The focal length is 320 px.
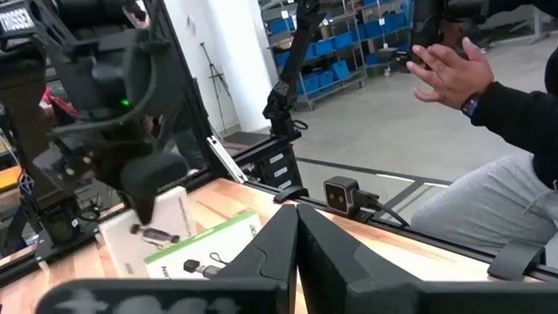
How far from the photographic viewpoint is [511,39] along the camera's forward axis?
166.26 inches

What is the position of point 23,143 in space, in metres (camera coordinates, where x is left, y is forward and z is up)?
(0.432, 0.521, 0.023)

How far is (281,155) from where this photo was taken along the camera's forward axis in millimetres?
905

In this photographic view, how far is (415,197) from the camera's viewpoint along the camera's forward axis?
1880 mm

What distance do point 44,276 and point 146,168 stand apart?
0.459 metres

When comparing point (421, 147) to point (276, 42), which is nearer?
point (421, 147)

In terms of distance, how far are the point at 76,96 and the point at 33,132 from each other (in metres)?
0.287

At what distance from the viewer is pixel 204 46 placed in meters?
3.849

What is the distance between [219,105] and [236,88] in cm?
33.8

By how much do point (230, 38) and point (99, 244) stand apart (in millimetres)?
3440

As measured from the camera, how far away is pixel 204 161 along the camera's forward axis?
2.742ft

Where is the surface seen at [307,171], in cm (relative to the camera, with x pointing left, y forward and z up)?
(-22.7, 264.1, -12.3)

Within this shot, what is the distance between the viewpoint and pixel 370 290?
5.0 cm

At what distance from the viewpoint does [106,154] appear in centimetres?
32.9

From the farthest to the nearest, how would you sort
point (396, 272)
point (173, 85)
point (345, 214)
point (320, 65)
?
1. point (320, 65)
2. point (345, 214)
3. point (173, 85)
4. point (396, 272)

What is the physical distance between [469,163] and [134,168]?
7.089ft

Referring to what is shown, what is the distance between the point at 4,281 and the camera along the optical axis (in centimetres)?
59.3

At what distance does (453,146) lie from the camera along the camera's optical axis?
7.597 feet

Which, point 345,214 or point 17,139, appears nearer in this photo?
point 345,214

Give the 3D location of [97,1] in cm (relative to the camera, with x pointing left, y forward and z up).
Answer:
(18.1, 31.2, 15.4)

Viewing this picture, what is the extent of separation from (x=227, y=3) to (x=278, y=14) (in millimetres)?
677

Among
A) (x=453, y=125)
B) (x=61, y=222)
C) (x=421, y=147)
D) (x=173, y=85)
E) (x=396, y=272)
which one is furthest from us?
(x=453, y=125)
